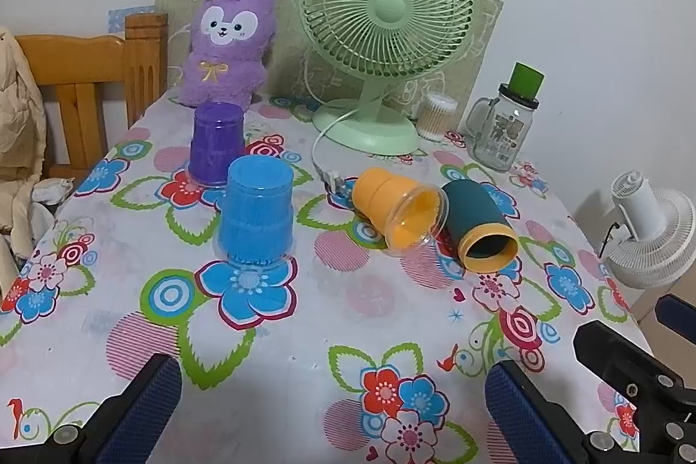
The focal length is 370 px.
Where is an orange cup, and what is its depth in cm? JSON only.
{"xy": [394, 209], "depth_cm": 32.7}
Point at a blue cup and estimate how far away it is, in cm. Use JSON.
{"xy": [256, 212], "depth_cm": 28.0}
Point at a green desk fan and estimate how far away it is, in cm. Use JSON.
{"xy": [378, 30], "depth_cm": 36.6}
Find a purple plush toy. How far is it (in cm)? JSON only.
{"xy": [228, 44], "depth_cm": 46.6}
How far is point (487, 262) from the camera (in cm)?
37.7
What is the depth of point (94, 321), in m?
0.238
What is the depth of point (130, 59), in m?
0.494
